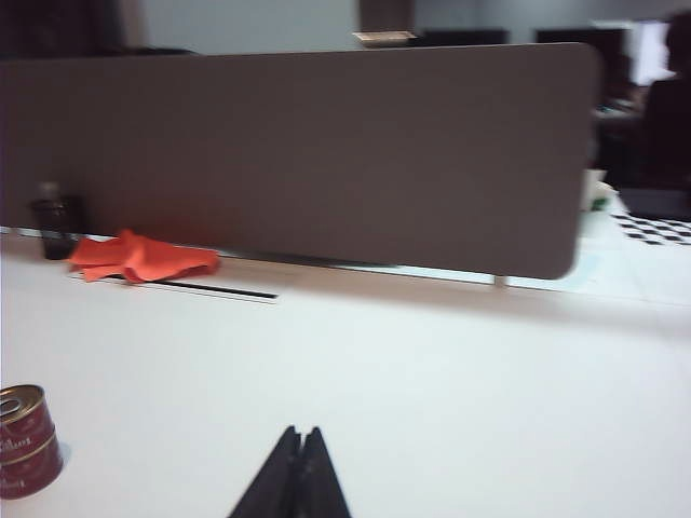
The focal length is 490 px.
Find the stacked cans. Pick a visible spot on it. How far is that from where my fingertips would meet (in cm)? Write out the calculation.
Where the fingertips would meet: at (305, 448), depth ≈ 9.6 cm
Stacked cans: at (25, 439), depth ≈ 39.0 cm
Ahead = object depth − fingertip depth = 39.0 − 9.6 = 29.4 cm
Right of the fingertips ≈ -25.0 cm
Down from the fingertips ≈ 10.8 cm
Straight-line distance = √(ahead² + right² + down²) = √(29.4² + (-25.0)² + 10.8²) = 40.1 cm
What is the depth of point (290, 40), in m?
2.665
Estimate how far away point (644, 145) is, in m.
2.662
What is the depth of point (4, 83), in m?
0.906
